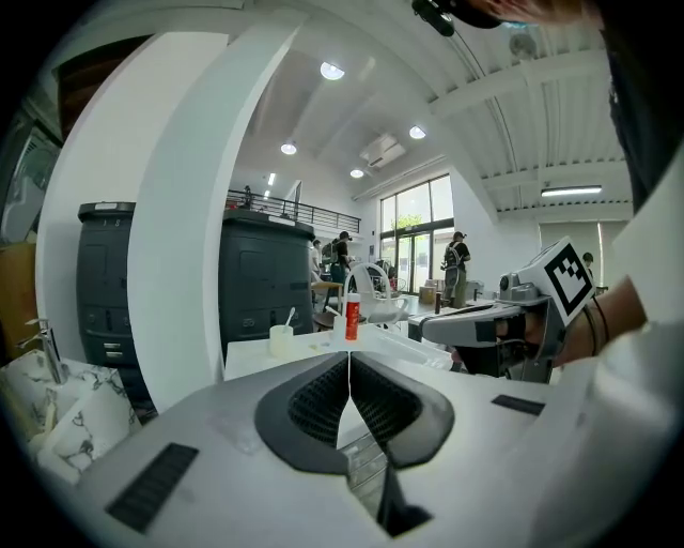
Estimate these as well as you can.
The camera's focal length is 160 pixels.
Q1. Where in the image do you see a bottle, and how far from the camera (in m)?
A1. 352,316, 0.70 m

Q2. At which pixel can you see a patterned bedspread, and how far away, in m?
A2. I'd need a view that shows the patterned bedspread, and this one doesn't.

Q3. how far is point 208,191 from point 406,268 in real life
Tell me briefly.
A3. I get 6.41 m.

